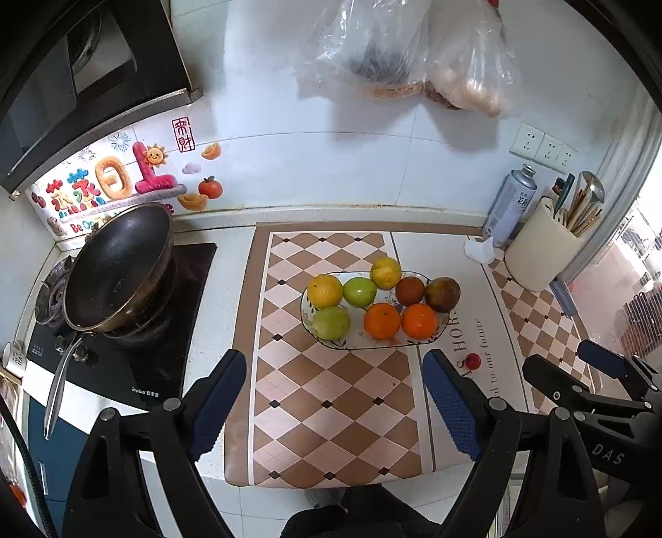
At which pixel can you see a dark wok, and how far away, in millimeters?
[120,269], 433 millimeters

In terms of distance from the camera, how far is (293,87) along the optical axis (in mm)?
356

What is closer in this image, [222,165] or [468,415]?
[468,415]

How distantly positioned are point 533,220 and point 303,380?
61.1cm

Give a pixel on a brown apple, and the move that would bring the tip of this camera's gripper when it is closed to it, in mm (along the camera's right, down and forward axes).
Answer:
(443, 294), offset (191, -12, 280)

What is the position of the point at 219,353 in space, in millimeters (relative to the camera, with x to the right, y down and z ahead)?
(-205, 130, 415)

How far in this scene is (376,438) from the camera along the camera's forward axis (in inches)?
13.43

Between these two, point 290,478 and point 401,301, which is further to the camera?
point 401,301

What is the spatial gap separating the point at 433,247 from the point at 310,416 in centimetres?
47.0

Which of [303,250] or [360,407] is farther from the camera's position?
[303,250]

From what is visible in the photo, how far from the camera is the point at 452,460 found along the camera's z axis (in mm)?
309

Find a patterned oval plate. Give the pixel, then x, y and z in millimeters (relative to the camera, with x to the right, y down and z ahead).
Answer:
(372, 346), at (68, 111, 422)

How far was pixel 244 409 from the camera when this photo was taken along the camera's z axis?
1.181ft

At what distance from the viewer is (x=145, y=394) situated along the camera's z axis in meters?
0.34

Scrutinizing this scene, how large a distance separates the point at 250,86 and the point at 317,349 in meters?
0.50

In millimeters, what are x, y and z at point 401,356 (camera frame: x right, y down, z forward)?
(122, 134, 426)

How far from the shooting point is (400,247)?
1.911ft

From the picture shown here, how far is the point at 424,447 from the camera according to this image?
328 mm

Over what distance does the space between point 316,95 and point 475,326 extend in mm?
549

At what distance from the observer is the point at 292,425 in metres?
0.35
